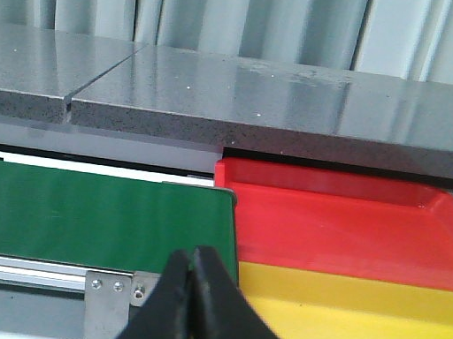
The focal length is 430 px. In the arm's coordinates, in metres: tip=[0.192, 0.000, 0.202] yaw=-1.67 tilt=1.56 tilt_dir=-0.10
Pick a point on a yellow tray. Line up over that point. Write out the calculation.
Yellow tray: pixel (361, 316)
Going straight down, the gripper lands: below the image
Gap right in the image ≈ 0.163 m
Gap up in the image ≈ 0.223 m
Image right, in the arm's axes = (cos(yaw), sin(yaw)) = (cos(-1.67), sin(-1.67)) = (-0.099, -0.995)
Image up, in the arm's axes = (-sin(yaw), cos(yaw)) = (0.995, -0.099)
Move = gap right · image right + gap up · image up = 0.163 · (-0.099, -0.995) + 0.223 · (0.995, -0.099) = (0.206, -0.184) m
New position = tip + move = (0.192, 0.000) + (0.206, -0.184) = (0.398, -0.184) m
Distance to move = √(0.206² + (-0.184)²) = 0.276 m
Lined up to begin with (within 0.02 m)? 0.276 ≥ 0.02, so no
